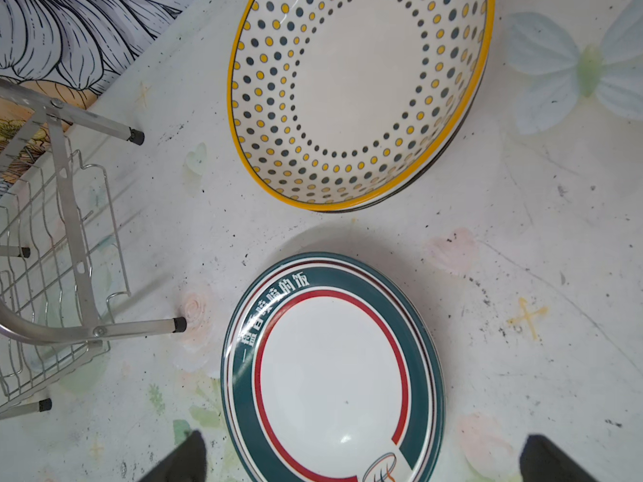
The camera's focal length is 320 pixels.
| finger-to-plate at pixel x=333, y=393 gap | 0.179 meters |
